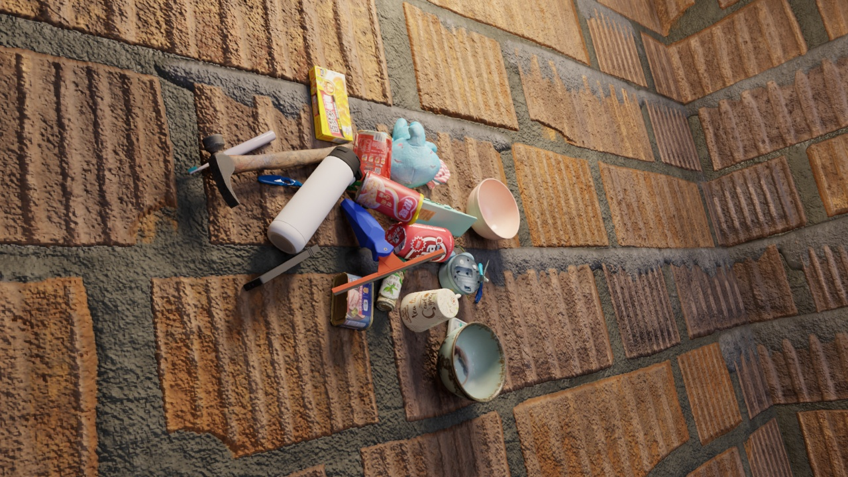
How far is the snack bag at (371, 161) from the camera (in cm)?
121.7
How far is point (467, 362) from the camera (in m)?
1.187
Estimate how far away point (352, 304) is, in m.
1.082
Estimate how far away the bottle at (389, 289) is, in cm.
119.6
